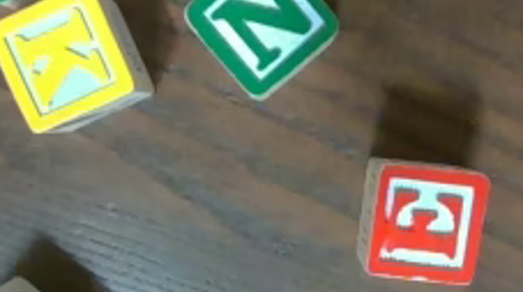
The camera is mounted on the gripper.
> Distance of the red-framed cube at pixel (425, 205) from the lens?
It's about 19.7 cm away.
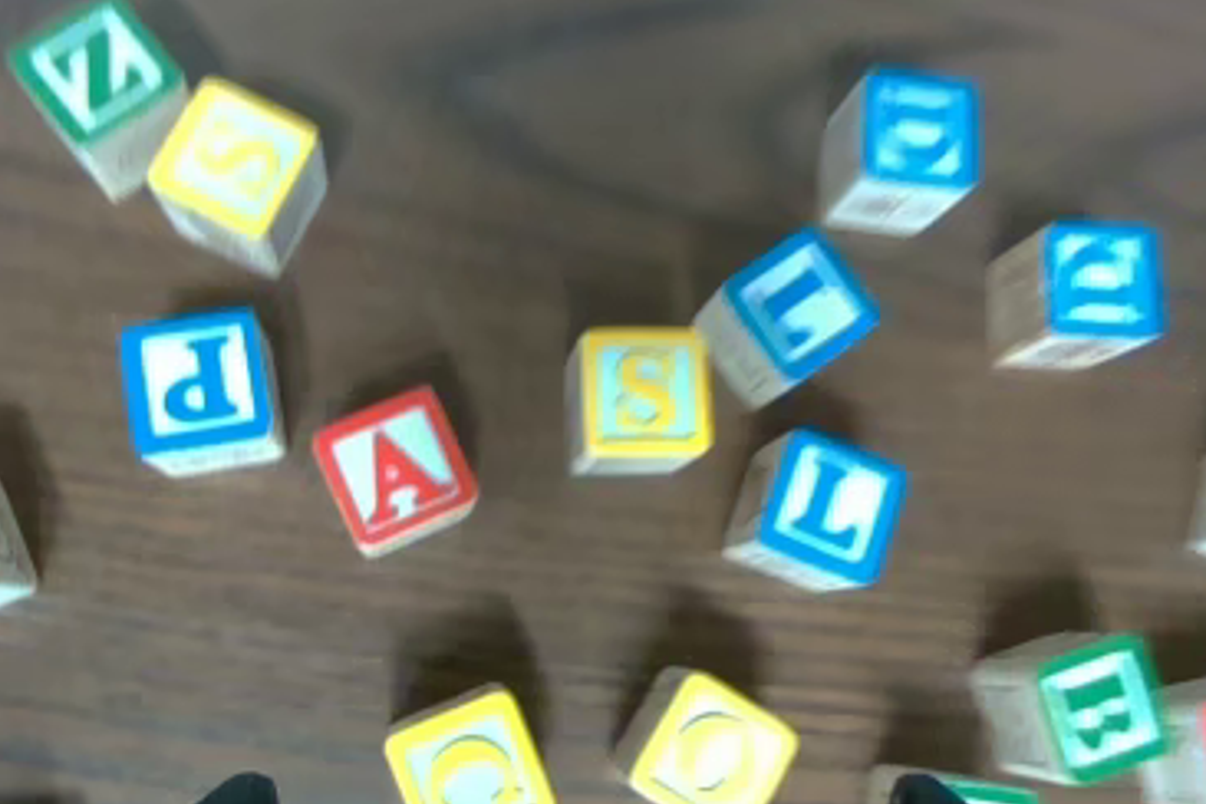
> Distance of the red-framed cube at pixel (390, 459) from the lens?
It's about 24.1 cm away.
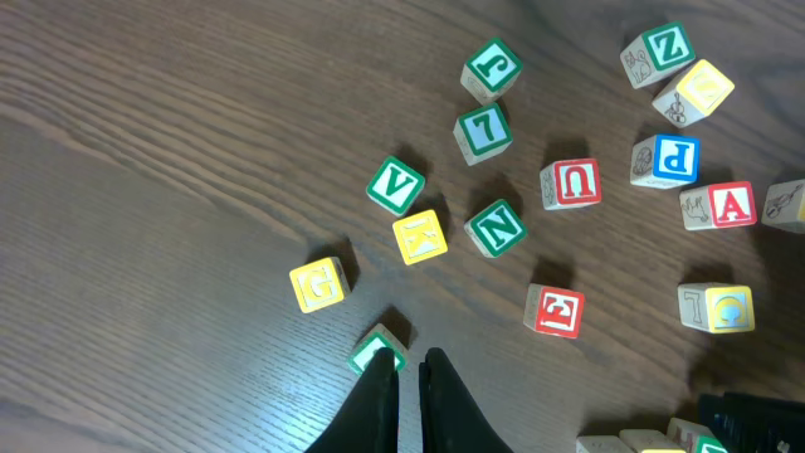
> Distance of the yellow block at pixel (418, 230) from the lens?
It's about 27.3 cm away.
